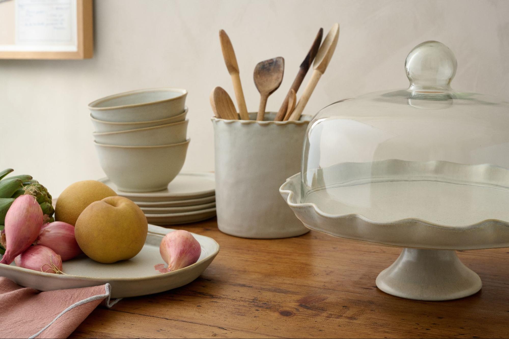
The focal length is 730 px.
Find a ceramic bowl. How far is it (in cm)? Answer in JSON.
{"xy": [139, 105], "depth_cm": 110.4}
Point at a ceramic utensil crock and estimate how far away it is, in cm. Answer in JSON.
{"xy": [256, 175], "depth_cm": 102.8}
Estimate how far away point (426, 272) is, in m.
0.837
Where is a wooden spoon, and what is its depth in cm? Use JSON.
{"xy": [318, 68], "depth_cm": 103.9}
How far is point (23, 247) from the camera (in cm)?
83.7
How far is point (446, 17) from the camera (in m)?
1.365
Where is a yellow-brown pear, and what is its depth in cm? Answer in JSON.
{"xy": [111, 230], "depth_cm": 85.2}
